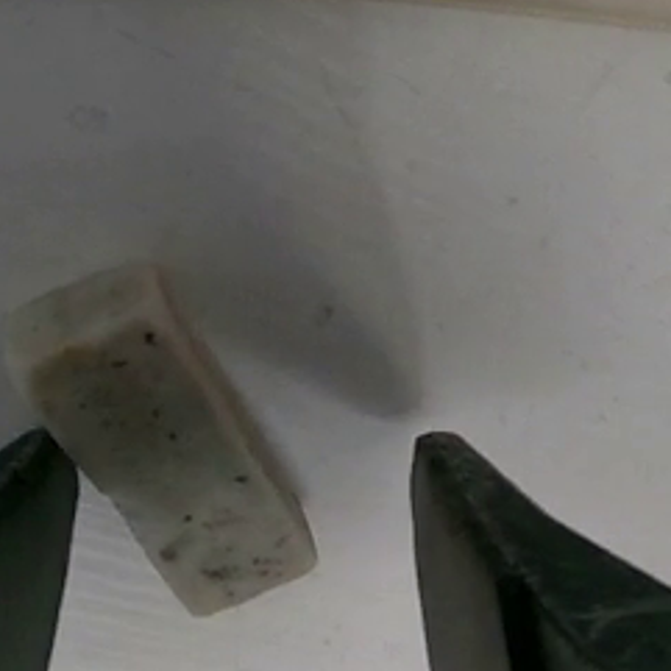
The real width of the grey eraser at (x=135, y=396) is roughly 0.02 m.
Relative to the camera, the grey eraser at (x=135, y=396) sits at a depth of 0.13 m.
